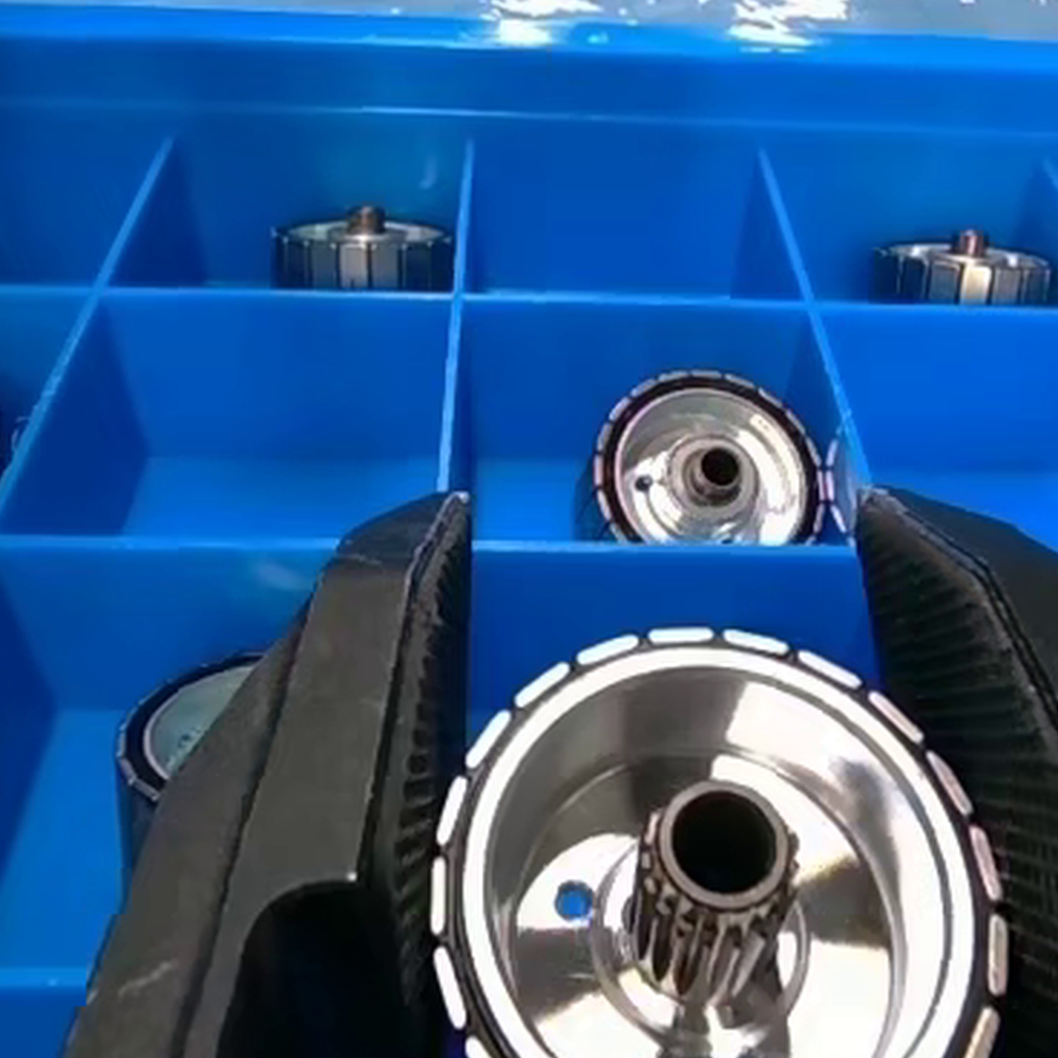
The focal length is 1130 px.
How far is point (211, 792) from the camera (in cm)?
6.3
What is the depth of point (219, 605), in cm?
13.8
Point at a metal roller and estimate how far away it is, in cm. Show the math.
Location: (702, 458)
Edges: (593, 457), (817, 457)
Size in the image = 817 - 593 = 224 px
Real size ≈ 3.2 cm
Distance from the camera = focal length * real size / size in the image = 1130 * 3.2 / 224 = 16.1 cm
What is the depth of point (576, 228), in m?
0.21
